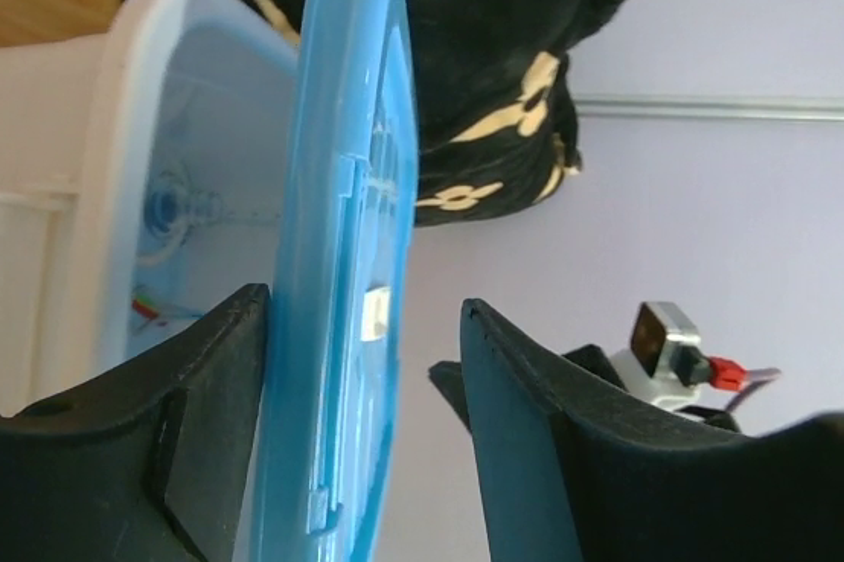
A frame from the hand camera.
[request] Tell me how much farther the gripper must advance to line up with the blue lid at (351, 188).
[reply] roughly 1.6 centimetres
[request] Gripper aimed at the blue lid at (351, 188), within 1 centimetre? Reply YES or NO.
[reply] NO
